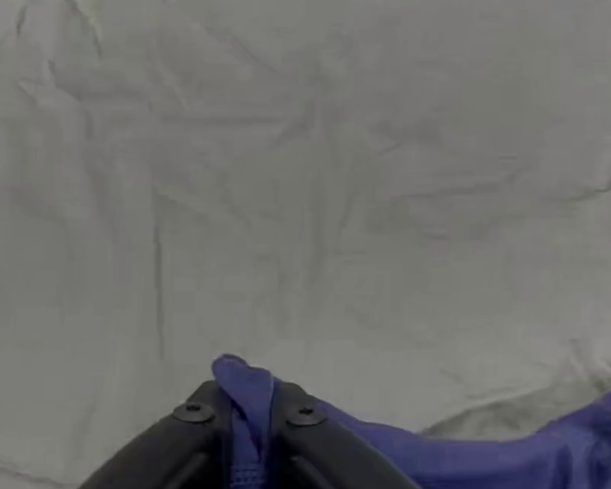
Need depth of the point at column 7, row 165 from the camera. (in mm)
238
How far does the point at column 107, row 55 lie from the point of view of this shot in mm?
310
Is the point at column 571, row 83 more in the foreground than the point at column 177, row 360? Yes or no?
no
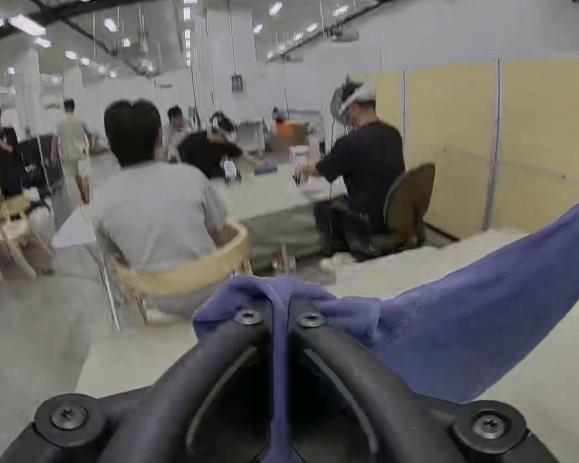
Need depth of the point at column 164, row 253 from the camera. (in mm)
934
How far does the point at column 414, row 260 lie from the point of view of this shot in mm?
1246
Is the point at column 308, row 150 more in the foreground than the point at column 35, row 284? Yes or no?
no
